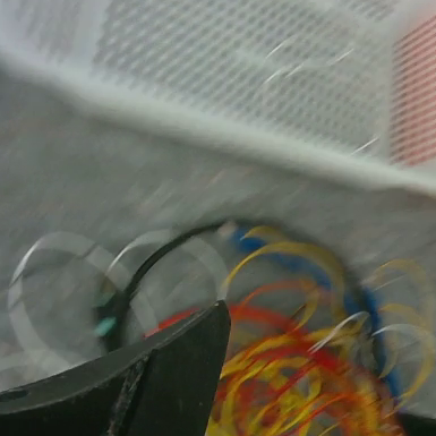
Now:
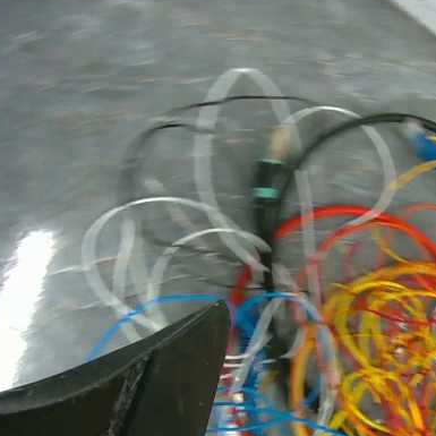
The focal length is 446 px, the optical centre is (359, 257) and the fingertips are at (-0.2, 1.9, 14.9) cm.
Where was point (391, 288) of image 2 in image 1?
[245, 369]
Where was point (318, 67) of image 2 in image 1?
[131, 208]
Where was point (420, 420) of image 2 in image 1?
out of view
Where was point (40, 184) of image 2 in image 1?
out of view
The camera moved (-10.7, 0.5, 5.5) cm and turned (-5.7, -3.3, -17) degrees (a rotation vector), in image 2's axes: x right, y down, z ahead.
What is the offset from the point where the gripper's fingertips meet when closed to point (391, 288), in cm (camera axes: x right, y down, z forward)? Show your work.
Match in image 1: (245, 369)
Lens distortion: small
Without the rotation = (245, 369) rotated by (5.7, 3.3, 17) degrees = (253, 289)
Parallax in x = 253 − 391 = -138 px
Pixels from centre = 253 − 359 = -106 px
Depth = (focal length × move right − pixels from centre × move ahead) ÷ parallax = (446 × (-10.7) − (-106) × 5.5) ÷ (-138) = (-4772.2 − (-583)) ÷ (-138) = -4189.2 ÷ (-138) = 30.4 cm
Right of the camera = (x − centre x) × depth ÷ focal length = (391 − 359) × 30.4 ÷ 446 = 2.2 cm
Down from the camera = (y − centre y) × depth ÷ focal length = (288 − 257) × 30.4 ÷ 446 = 2.1 cm
From the fingertips = (right, down, depth) − fingertips = (2.2, 2.1, 30.4) − (-0.2, 1.9, 14.9) = (2.4, 0.2, 15.5) cm
Would the fingertips close on that exact spot? no
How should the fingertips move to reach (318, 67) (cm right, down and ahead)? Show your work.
Match in image 1: (131, 208)
Lens distortion: small
Without the rotation = (131, 208) rotated by (5.7, 3.3, 17) degrees = (188, 104)
Parallax in x = 188 − 318 = -130 px
Pixels from centre = 188 − 359 = -171 px
Depth = (focal length × move right − pixels from centre × move ahead) ÷ parallax = (446 × (-10.7) − (-171) × 5.5) ÷ (-130) = (-4772.2 − (-940.5)) ÷ (-130) = -3831.7 ÷ (-130) = 29.5 cm
Right of the camera = (x − centre x) × depth ÷ focal length = (318 − 359) × 29.5 ÷ 446 = -2.7 cm
Down from the camera = (y − centre y) × depth ÷ focal length = (67 − 257) × 29.5 ÷ 446 = -12.6 cm
From the fingertips = (right, down, depth) − fingertips = (-2.7, -12.6, 29.5) − (-0.2, 1.9, 14.9) = (-2.5, -14.5, 14.6) cm
Would the fingertips close on that exact spot? no
